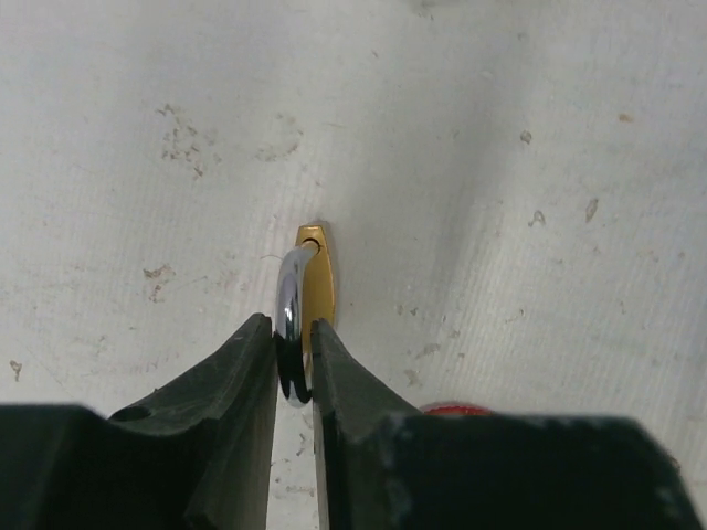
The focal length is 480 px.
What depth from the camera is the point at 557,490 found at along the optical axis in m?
0.031

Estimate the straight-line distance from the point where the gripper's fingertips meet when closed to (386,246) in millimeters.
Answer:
94

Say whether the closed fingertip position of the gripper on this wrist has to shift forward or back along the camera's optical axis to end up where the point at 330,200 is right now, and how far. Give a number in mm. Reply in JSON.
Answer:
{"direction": "forward", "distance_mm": 80}

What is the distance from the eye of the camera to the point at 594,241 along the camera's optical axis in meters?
0.231

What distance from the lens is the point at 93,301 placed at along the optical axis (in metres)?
0.233

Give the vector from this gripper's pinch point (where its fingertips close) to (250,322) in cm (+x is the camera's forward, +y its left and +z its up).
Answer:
(-1.8, 0.9, 0.3)

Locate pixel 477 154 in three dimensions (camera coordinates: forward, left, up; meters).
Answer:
(0.226, -0.056, 0.051)

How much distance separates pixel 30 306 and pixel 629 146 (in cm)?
30.1

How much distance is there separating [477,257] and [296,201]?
90 millimetres

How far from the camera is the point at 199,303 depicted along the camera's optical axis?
0.234 metres

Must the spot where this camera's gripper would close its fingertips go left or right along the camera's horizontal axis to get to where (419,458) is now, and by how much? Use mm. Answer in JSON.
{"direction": "right", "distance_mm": 24}

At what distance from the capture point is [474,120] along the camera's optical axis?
0.734 ft

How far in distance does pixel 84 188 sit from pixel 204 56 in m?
0.088

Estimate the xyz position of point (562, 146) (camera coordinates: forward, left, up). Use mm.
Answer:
(226, -94, 54)

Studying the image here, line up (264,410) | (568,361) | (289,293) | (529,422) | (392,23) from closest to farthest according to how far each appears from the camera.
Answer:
1. (529,422)
2. (264,410)
3. (289,293)
4. (392,23)
5. (568,361)

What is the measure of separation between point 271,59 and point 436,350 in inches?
6.26

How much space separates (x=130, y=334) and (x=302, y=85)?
0.150 meters

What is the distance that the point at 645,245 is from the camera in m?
0.232

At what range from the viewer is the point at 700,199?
0.752ft

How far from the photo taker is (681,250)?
0.232m

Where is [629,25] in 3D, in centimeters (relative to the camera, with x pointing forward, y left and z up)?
(21.9, -11.9, 10.4)

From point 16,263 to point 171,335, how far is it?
0.090 m

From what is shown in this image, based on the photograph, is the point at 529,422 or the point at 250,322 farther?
the point at 250,322

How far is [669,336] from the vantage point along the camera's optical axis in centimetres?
23.7

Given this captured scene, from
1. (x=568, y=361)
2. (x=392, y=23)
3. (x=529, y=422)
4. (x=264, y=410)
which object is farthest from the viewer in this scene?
(x=568, y=361)

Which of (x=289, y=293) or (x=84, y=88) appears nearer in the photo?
(x=289, y=293)
